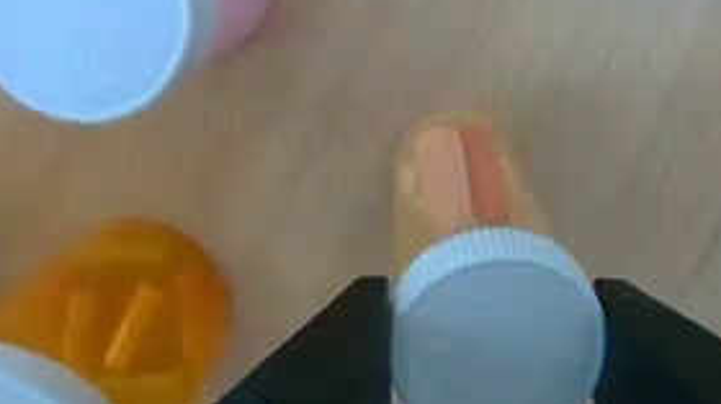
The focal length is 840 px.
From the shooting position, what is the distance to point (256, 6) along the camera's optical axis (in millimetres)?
143

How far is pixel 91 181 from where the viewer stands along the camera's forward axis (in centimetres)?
16.4

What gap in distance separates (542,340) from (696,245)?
0.245ft

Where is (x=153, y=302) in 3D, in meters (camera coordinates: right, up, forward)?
(-0.038, -0.018, 0.158)

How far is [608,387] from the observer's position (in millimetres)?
94

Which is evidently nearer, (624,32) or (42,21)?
(42,21)

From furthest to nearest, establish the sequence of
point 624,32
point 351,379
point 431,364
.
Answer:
1. point 624,32
2. point 431,364
3. point 351,379

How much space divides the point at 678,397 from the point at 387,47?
93 millimetres

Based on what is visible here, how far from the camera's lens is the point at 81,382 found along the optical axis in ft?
0.359

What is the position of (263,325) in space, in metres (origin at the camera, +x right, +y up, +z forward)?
(-0.019, -0.025, 0.170)

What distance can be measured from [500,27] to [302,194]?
0.049 m

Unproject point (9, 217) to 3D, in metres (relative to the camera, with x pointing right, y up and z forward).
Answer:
(-0.068, -0.003, 0.168)

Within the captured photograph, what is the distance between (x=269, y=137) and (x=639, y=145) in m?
0.070

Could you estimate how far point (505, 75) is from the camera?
5.98 inches

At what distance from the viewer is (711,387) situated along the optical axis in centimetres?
7.3

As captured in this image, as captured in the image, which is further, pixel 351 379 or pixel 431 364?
pixel 431 364

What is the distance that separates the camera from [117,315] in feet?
0.506

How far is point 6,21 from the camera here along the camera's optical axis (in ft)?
0.310

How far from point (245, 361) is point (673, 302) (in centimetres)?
8.6

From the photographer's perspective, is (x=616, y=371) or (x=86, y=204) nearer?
(x=616, y=371)

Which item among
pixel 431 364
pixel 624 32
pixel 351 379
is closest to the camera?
pixel 351 379

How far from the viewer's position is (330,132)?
0.517 feet
